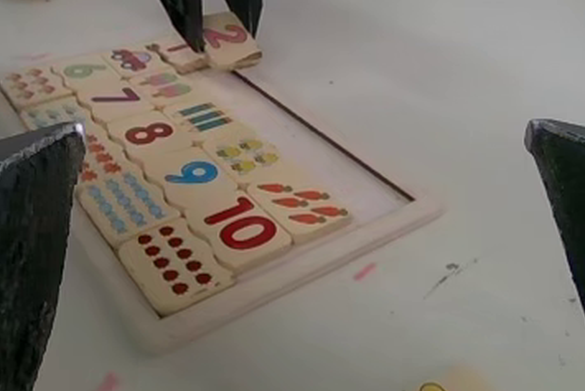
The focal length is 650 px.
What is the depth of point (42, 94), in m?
0.317
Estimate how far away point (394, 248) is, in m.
0.237
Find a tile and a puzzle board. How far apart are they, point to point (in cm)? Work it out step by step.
Tile: pixel (168, 261), depth ~ 22.1 cm
Puzzle board: pixel (289, 195), depth ~ 25.4 cm
Gap across the image ~ 4.7 cm
Depth gap = 25.4 - 22.1 = 3.3 cm
Total distance = sqrt(gap across the image**2 + depth gap**2) = sqrt(4.7**2 + 3.3**2) = 5.7 cm
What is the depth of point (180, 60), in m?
0.349
